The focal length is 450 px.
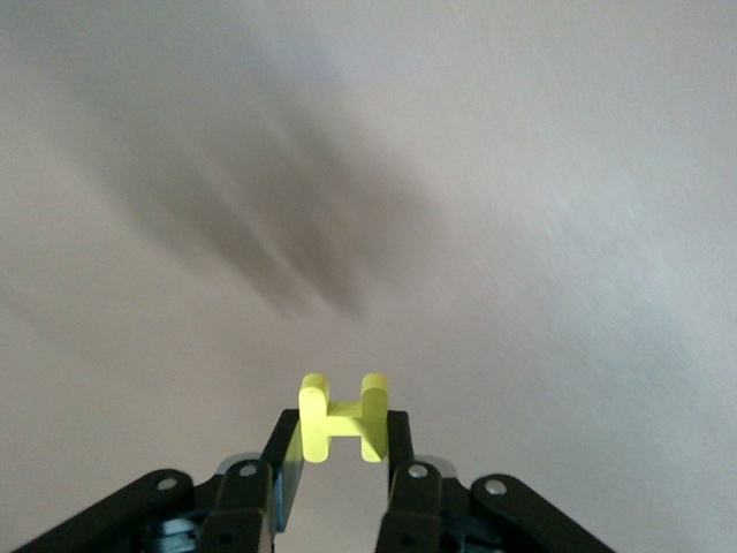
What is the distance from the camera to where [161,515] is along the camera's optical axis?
10.2 cm

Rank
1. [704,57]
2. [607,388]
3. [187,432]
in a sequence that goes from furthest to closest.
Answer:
1. [187,432]
2. [607,388]
3. [704,57]

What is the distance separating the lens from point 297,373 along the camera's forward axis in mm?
241

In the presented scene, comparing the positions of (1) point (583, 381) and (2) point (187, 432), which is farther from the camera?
(2) point (187, 432)

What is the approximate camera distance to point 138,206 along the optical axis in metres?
0.211

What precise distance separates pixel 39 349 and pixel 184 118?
0.555ft

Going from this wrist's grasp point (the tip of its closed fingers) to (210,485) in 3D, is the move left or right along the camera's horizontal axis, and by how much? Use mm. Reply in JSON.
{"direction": "left", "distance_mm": 33}

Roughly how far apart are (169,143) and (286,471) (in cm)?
14.9

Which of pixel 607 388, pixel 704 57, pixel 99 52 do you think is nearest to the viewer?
pixel 704 57

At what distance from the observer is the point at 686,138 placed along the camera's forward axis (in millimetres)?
173

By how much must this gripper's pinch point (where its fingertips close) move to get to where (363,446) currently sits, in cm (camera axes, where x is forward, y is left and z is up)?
(-1.6, -0.7, 0.7)

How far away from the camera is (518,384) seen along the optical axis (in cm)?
22.8

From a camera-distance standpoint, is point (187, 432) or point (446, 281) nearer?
point (446, 281)

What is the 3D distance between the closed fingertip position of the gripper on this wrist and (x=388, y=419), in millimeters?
26

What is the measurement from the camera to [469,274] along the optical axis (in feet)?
0.678

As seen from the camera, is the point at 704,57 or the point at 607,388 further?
the point at 607,388

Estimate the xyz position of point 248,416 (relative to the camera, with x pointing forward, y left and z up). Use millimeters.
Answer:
(258, 72, -78)

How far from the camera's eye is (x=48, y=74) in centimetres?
19.0

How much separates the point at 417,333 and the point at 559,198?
90 mm

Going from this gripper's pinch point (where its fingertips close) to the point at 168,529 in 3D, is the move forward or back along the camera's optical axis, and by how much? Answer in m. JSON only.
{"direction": "back", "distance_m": 0.061}

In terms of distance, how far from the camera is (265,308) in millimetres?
226

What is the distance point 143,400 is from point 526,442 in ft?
0.727

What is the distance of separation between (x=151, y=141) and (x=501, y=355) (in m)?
0.192

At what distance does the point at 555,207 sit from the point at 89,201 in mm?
216

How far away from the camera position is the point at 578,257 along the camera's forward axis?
197 mm

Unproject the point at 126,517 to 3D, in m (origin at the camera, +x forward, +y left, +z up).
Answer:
(0.096, 0.054, -0.051)

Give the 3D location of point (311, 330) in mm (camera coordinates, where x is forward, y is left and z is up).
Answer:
(229, 31, -25)
